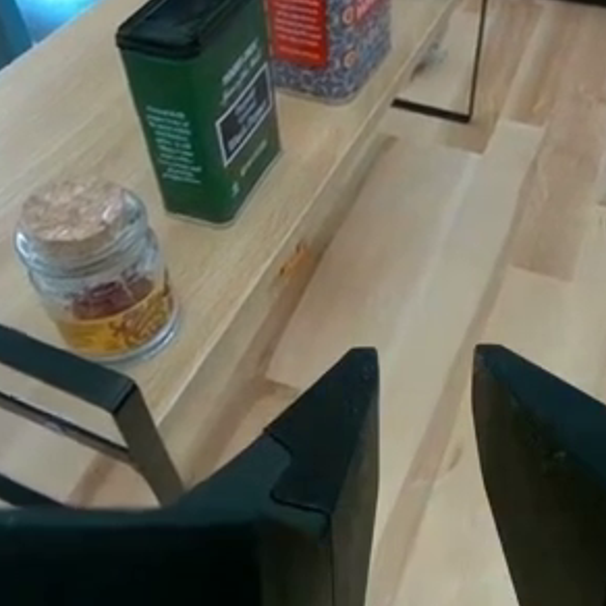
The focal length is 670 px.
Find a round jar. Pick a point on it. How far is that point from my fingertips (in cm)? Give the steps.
Where the fingertips would meet: at (409, 382), depth ≈ 11.0 cm
Round jar: at (86, 243), depth ≈ 18.9 cm
Ahead = object depth − fingertip depth = 18.9 − 11.0 = 7.9 cm
Right of the fingertips ≈ -8.4 cm
Down from the fingertips ≈ -2.5 cm
Total distance = √(ahead² + right² + down²) = √(7.9² + (-8.4)² + (-2.5)²) = 11.8 cm
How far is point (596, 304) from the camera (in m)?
0.433
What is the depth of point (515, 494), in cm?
7.9
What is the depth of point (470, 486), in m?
0.353
